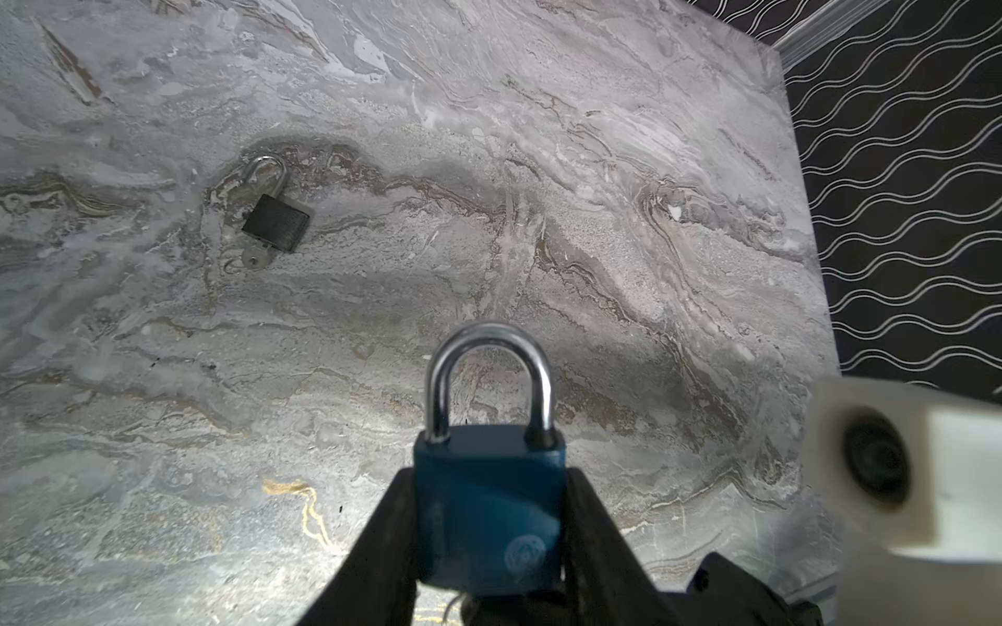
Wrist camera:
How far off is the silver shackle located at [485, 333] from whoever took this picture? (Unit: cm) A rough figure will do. 8 cm.
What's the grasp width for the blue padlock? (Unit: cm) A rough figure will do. 4 cm.
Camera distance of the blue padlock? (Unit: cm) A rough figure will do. 8 cm.
